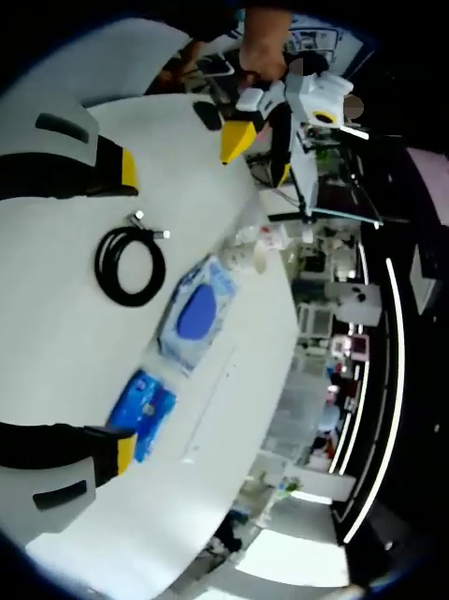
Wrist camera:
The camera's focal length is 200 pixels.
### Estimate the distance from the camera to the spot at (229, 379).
479 mm

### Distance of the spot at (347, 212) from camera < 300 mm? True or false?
false

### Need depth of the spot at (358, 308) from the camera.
4373 mm

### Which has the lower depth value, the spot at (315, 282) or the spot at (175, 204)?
the spot at (175, 204)

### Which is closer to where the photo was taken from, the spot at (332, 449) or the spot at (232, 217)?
the spot at (232, 217)

